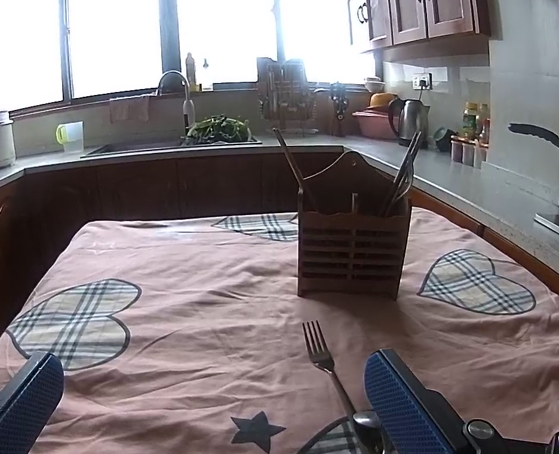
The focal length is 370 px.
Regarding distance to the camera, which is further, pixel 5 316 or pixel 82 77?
pixel 82 77

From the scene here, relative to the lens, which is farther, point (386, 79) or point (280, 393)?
point (386, 79)

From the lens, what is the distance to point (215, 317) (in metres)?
0.437

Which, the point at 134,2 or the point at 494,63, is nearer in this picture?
the point at 494,63

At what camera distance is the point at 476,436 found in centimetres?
6.2

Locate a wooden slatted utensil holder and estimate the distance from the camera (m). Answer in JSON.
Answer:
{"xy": [353, 249], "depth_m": 0.473}

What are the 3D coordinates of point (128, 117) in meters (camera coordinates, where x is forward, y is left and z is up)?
(1.866, 0.816, 0.620)

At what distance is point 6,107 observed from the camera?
73.15 inches

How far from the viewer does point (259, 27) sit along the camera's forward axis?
80.90 inches

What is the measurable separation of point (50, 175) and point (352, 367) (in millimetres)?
1532

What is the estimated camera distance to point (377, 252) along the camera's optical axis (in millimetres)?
473

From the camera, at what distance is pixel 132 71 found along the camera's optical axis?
6.558 ft

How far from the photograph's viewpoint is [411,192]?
3.413ft

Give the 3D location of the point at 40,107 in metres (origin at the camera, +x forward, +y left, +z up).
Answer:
(1.869, 1.450, 0.781)

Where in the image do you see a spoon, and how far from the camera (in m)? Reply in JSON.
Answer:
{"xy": [366, 431], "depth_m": 0.271}

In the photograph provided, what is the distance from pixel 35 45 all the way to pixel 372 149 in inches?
83.14

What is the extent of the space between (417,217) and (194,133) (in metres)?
1.250

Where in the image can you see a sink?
[168, 143]

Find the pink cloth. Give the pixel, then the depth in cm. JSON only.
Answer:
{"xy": [198, 273], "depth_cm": 54.4}

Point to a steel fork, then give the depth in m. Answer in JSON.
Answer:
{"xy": [323, 362], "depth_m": 0.364}

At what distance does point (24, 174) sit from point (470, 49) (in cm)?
199.1

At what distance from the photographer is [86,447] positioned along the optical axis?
0.756 feet
